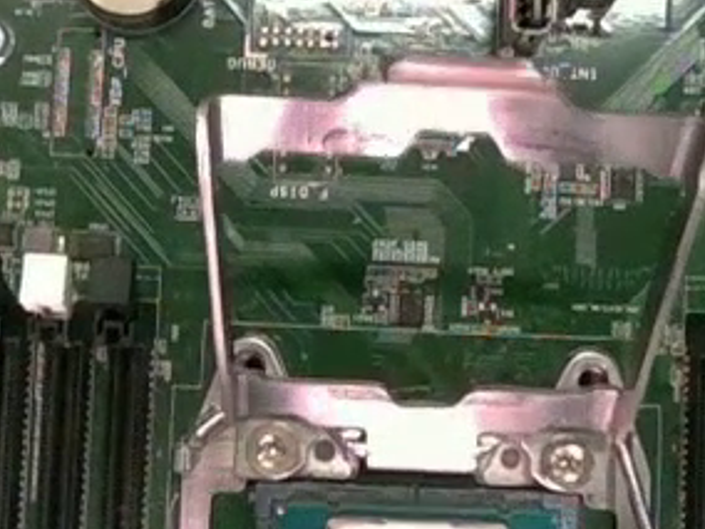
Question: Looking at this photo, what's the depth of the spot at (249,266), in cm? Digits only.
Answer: 16.3

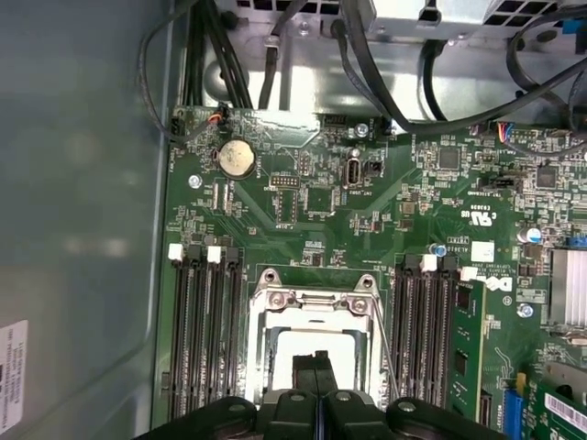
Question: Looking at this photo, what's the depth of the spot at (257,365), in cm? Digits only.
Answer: 20.4

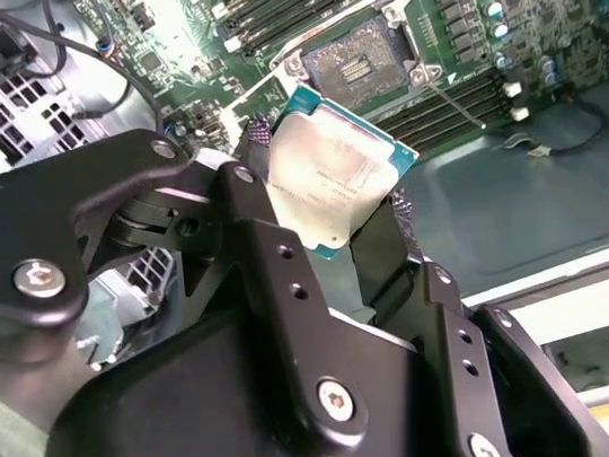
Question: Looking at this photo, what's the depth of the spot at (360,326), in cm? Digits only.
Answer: 9.2

